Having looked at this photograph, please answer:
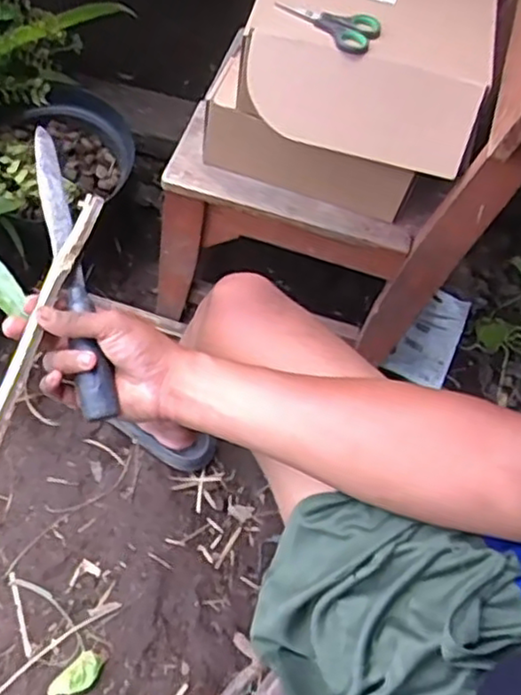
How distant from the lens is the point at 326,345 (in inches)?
22.50

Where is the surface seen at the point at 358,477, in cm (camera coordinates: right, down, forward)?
(6.6, 9.0, 48.4)

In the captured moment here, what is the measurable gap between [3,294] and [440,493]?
56.7cm

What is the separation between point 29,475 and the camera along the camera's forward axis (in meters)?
1.007

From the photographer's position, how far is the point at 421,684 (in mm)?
469

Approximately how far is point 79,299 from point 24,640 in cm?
58.2

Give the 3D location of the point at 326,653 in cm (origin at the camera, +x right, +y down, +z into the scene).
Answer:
(4.8, 23.1, 53.0)

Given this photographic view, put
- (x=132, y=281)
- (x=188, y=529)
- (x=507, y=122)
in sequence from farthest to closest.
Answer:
(x=132, y=281), (x=188, y=529), (x=507, y=122)

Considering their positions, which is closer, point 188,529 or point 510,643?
point 510,643

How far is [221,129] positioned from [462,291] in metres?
0.656

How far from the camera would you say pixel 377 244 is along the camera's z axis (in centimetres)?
89.3

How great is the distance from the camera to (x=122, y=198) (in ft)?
4.212

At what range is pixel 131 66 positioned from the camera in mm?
1546

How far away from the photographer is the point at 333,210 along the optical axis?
89.2cm

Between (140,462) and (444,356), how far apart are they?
22.49 inches

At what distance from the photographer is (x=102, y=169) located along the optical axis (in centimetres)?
114.0

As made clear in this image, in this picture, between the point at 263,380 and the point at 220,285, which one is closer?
the point at 263,380

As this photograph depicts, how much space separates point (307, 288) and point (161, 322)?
1.019ft

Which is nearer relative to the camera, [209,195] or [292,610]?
[292,610]

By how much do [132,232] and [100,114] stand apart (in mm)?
250

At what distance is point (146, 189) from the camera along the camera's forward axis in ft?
4.240

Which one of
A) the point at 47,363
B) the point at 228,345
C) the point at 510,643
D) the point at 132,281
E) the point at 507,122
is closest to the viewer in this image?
the point at 510,643

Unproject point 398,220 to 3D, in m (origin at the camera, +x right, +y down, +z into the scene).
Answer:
(0.175, -0.164, 0.892)
